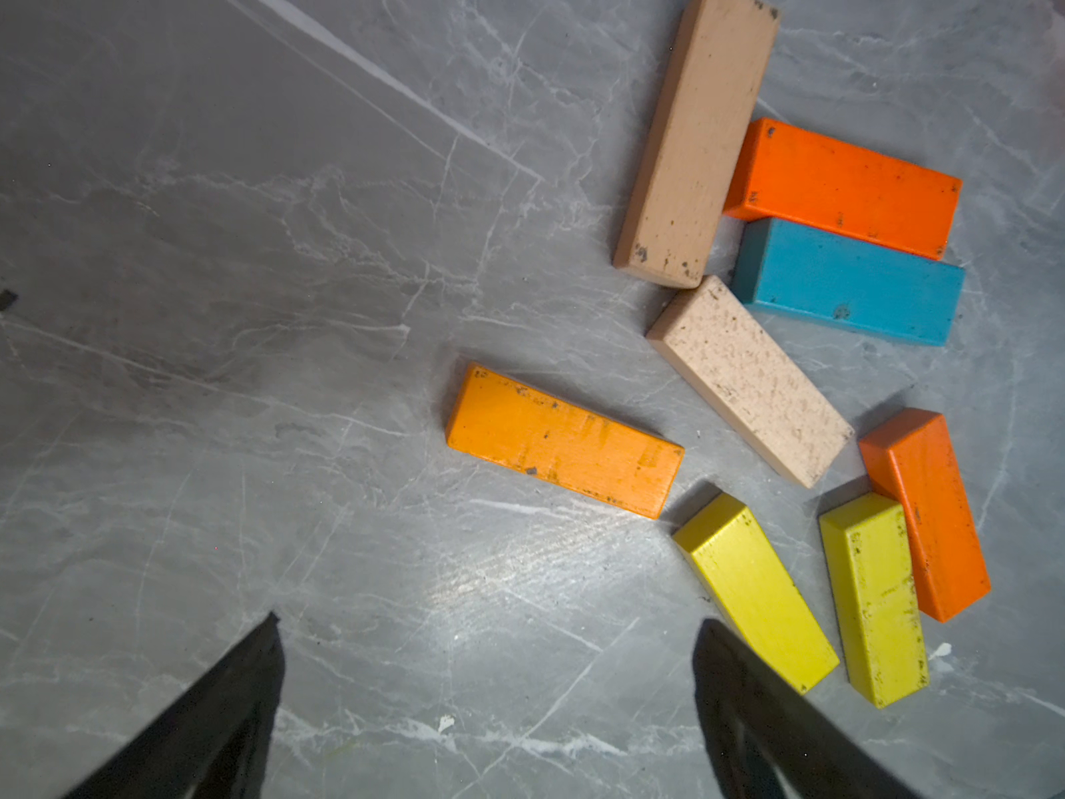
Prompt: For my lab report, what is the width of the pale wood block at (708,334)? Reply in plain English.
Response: It's about 32 millimeters across.

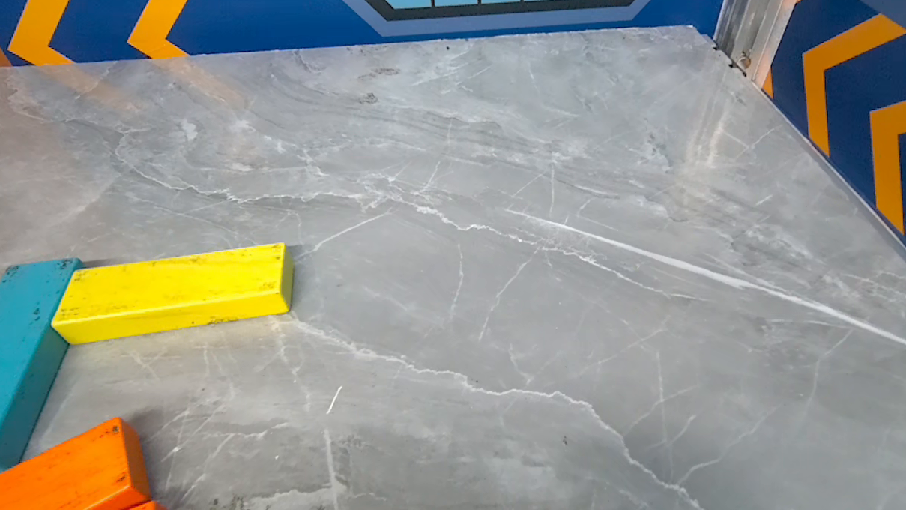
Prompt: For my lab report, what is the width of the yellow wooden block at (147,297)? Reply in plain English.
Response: It's about 31 millimeters across.

